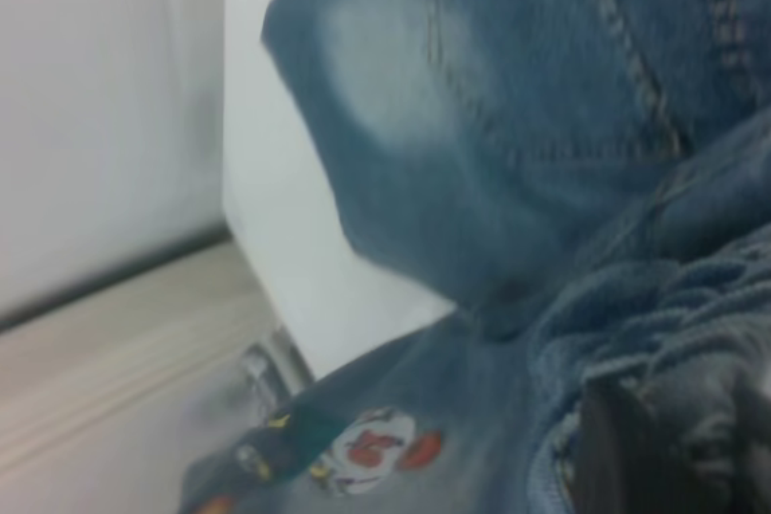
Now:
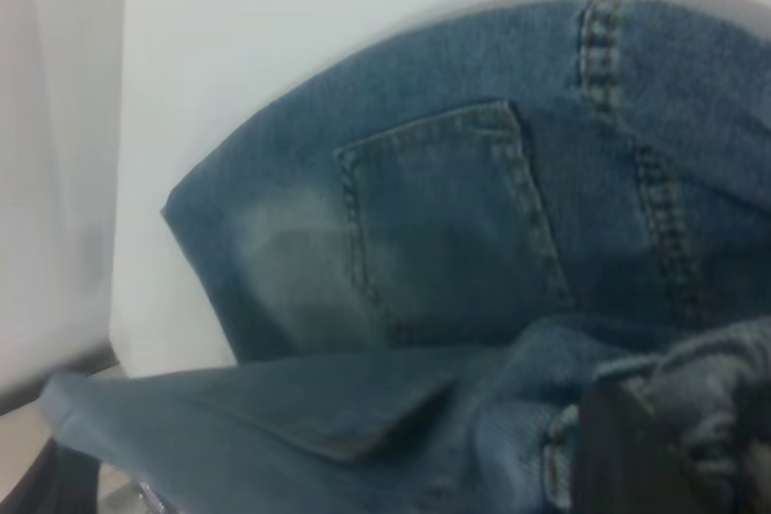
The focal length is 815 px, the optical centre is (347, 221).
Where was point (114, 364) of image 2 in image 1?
[229, 242]
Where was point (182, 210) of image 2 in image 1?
[276, 25]
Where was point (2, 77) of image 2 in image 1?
out of view
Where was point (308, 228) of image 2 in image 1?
[386, 9]
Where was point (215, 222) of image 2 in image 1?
[307, 30]
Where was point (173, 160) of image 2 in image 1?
out of view
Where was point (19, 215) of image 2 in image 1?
[140, 67]
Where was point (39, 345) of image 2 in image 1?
[161, 212]
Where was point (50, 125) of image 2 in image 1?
out of view
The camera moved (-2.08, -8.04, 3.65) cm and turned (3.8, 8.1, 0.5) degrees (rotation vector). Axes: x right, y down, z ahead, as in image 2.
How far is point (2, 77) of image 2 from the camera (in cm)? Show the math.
Same point in image 1: out of view, so can't triangulate
Depth ~ 50.7 cm
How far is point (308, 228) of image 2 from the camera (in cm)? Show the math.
Same point in image 1: (386, 9)
Lens distortion: small
With the camera's turn undone = (386, 9) rotated by (-3.8, -8.1, -0.5) degrees = (269, 65)
Parallax in y = 65 - 228 = -163 px
Pixels from centre = 65 - 221 = -156 px
Depth = (focal length * move down - pixels from centre * move ahead) / parallax = (815 * (-8.04) - (-156) * 3.65) / (-163) = (-6552.6 - (-569.4)) / (-163) = -5983.2 / (-163) = 36.7 cm
